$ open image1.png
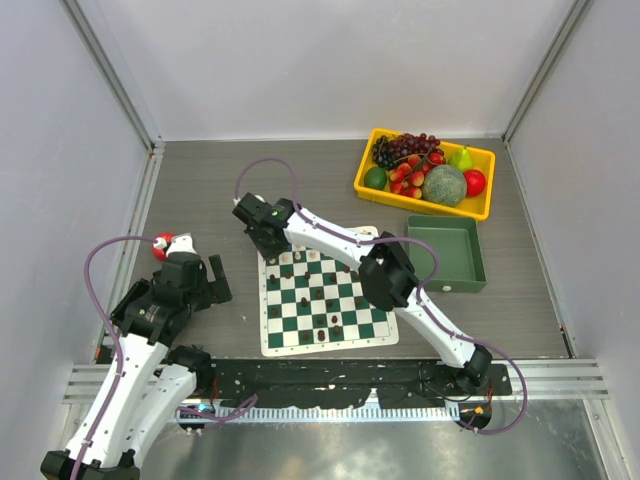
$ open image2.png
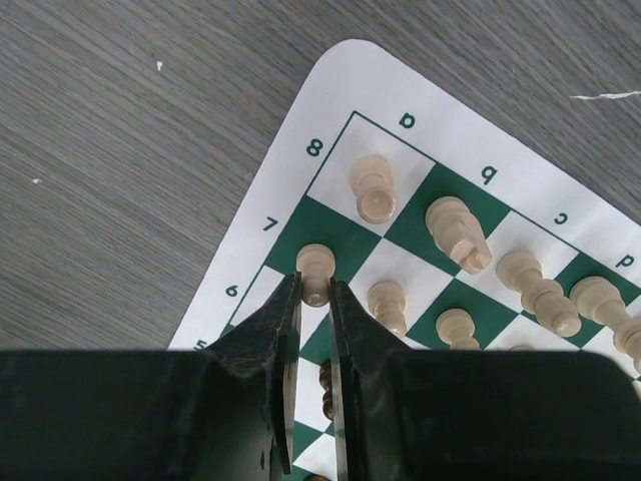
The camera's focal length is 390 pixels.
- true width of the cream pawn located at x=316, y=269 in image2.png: 1.3 cm
